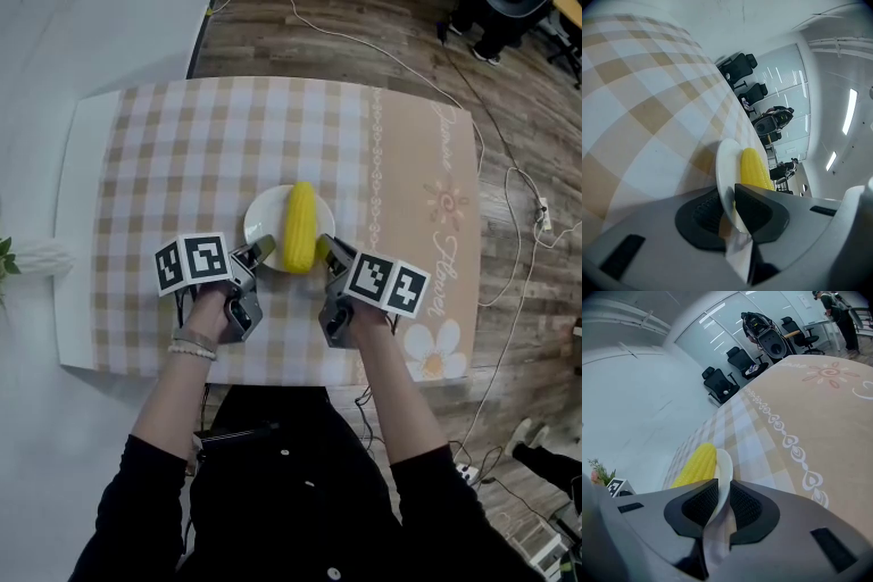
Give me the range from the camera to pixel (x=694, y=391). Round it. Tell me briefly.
Somewhere near 127 cm.
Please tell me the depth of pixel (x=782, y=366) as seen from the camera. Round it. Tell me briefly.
It's about 20 cm away.
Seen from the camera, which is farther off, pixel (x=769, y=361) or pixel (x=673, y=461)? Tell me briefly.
Pixel (x=769, y=361) is farther.
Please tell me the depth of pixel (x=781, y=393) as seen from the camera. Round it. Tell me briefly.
The depth is 14 cm.
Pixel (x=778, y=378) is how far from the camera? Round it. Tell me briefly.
Looks like 18 cm.
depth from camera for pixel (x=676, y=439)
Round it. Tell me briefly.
66 cm or so.
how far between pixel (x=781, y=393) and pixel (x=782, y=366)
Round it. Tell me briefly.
Approximately 15 cm.
